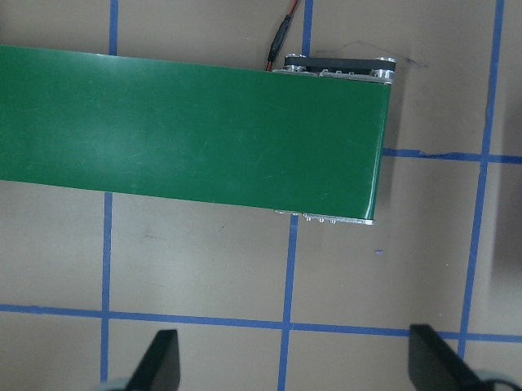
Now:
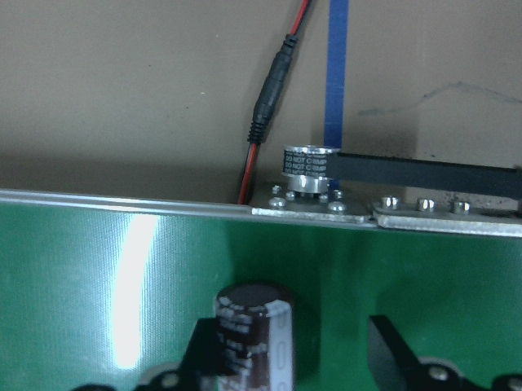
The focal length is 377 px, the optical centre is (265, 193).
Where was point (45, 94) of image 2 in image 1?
[173, 34]
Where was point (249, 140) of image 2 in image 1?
[268, 59]
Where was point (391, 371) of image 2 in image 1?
on the gripper
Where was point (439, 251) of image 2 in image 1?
[341, 87]
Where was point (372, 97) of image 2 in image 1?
[322, 44]
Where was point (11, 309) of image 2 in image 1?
[172, 108]
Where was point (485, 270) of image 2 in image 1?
[357, 95]
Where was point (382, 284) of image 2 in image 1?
[321, 100]
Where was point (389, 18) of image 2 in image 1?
[330, 11]
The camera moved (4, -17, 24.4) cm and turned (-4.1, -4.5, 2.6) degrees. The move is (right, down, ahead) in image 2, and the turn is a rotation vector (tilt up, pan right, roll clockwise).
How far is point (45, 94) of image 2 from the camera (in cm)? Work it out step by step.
Match in image 1: (173, 34)
Lens distortion: small
Corrected for the turn = (173, 34) rotated by (4.1, 4.5, -2.6) degrees = (194, 8)
Parallax in x = 194 - 45 = 149 px
Pixels from centre = 194 - 265 = -71 px
Depth = (focal length * move right - pixels from centre * move ahead) / parallax = (377 * 4 - (-71) * 24.4) / 149 = (1508 - (-1732.4)) / 149 = 3240.4 / 149 = 21.7 cm
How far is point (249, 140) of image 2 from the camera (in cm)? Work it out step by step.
Match in image 1: (268, 59)
Lens distortion: small
Corrected for the turn = (268, 59) rotated by (4.1, 4.5, -2.6) degrees = (291, 27)
Parallax in y = 27 - 140 = -113 px
Pixels from centre = 27 - 193 = -166 px
Depth = (focal length * move down - pixels from centre * move ahead) / parallax = (377 * (-17) - (-166) * 24.4) / (-113) = (-6409 - (-4050.4)) / (-113) = -2358.6 / (-113) = 20.9 cm
